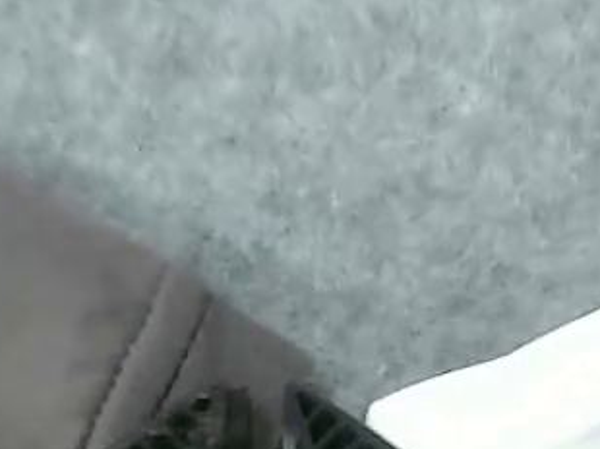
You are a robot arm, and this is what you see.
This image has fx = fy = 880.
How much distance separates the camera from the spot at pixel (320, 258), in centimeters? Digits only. 14.4
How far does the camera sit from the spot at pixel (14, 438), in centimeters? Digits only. 13.3
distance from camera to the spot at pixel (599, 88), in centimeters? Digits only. 14.7
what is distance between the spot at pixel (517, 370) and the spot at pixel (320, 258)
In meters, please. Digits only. 0.038
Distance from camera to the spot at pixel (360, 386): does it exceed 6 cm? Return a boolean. True
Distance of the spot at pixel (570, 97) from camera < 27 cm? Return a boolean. True
